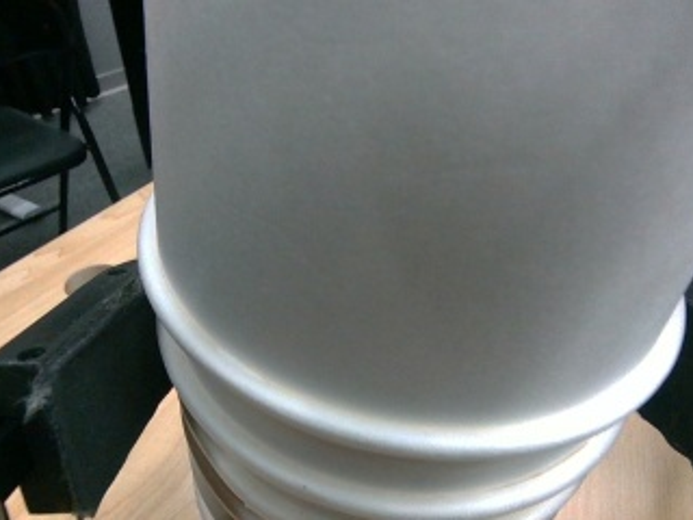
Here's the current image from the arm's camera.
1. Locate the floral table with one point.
no floral table in view
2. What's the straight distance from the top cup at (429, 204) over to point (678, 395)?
6.5 centimetres
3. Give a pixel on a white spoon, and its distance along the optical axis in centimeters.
not visible
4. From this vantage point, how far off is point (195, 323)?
5.4 centimetres
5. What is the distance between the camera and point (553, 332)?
4.3 centimetres
